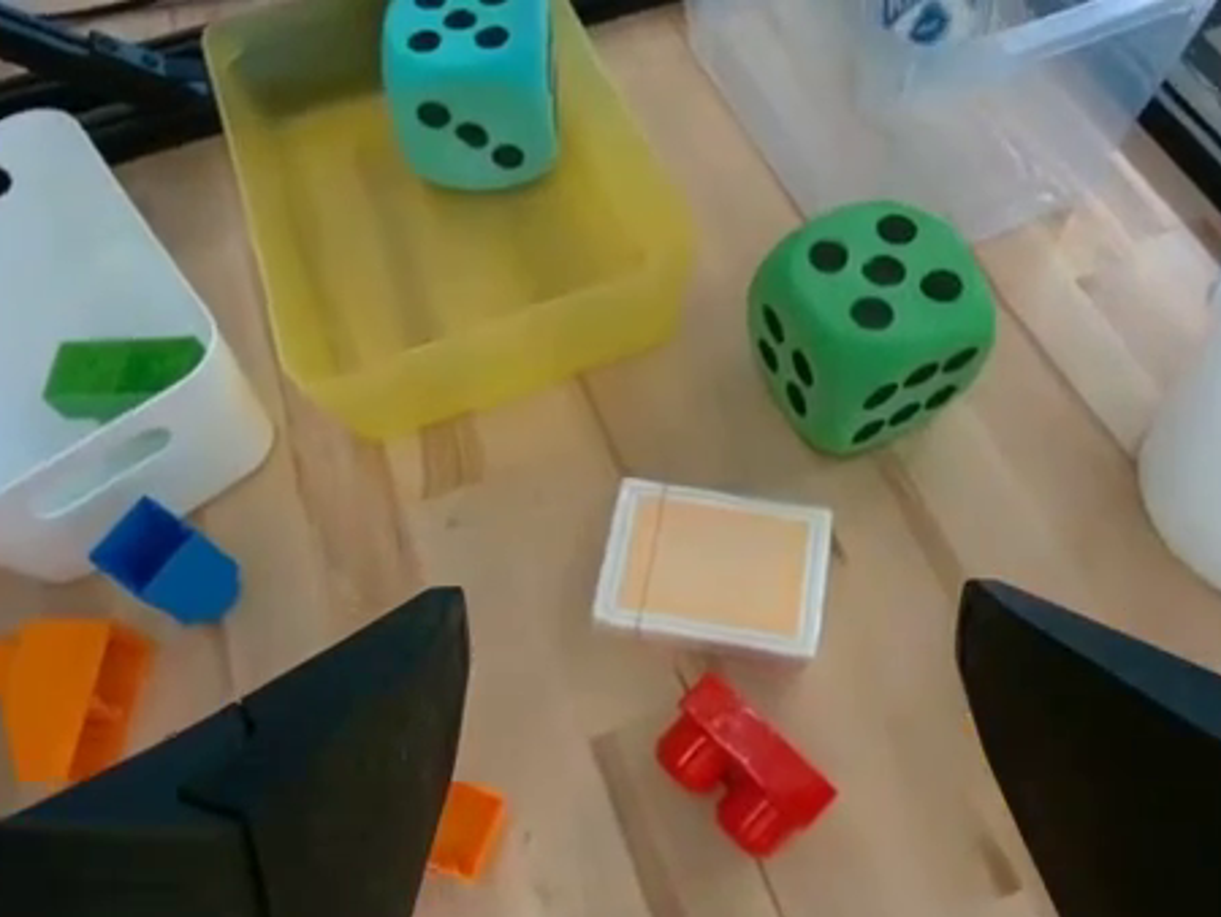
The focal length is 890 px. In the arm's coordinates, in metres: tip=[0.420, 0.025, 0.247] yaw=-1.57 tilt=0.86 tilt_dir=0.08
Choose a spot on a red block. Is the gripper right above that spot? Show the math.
Red block: pixel (742, 761)
Going straight down, the gripper lands at: (743, 847)
Gap right in the image ≈ 0.001 m
Gap up in the image ≈ 0.029 m
Image right, in the arm's axes = (cos(yaw), sin(yaw)) = (cos(-1.57), sin(-1.57)) = (0.001, -1.000)
Image up, in the arm's axes = (-sin(yaw), cos(yaw)) = (1.000, 0.001)
Move = gap right * image right + gap up * image up = 0.001 * (0.001, -1.000) + 0.029 * (1.000, 0.001) = (0.029, -0.001) m
Target = tip + move = (0.420, 0.025) + (0.029, -0.001) = (0.449, 0.024) m
Distance to move = sqrt(0.029^2 + (-0.001)^2) = 0.029 m
Lined up (within 0.02 m)? 0.029 >= 0.02, so no
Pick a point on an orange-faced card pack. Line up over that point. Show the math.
Orange-faced card pack: pixel (712, 568)
Going straight down, the gripper lands at: (743, 847)
Gap right in the image ≈ -0.008 m
Gap up in the image ≈ 0.108 m
Image right, in the arm's axes = (cos(yaw), sin(yaw)) = (cos(-1.57), sin(-1.57)) = (0.001, -1.000)
Image up, in the arm's axes = (-sin(yaw), cos(yaw)) = (1.000, 0.001)
Move = gap right * image right + gap up * image up = -0.008 * (0.001, -1.000) + 0.108 * (1.000, 0.001) = (0.108, 0.008) m
Target = tip + move = (0.420, 0.025) + (0.108, 0.008) = (0.528, 0.033) m
Distance to move = sqrt(0.108^2 + 0.008^2) = 0.108 m
Lined up before the move (within 0.02 m)? 0.108 >= 0.02, so no
